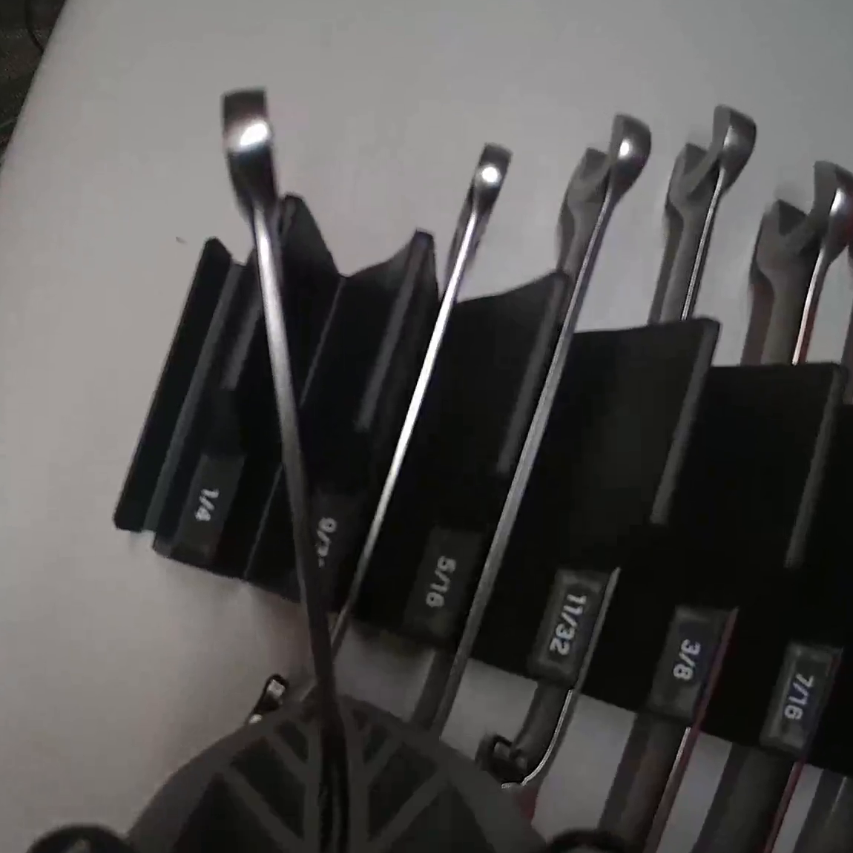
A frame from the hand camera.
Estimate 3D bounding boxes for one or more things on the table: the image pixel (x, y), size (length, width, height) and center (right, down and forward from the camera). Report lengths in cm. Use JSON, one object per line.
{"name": "black plastic wrench holder", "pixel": [608, 469], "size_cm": [5.5, 1.8, 2.9], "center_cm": [2.4, 1.3, 11.6]}
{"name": "black plastic wrench holder", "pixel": [495, 355], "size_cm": [5.8, 1.6, 2.2], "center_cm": [0.5, 0.6, 12.0]}

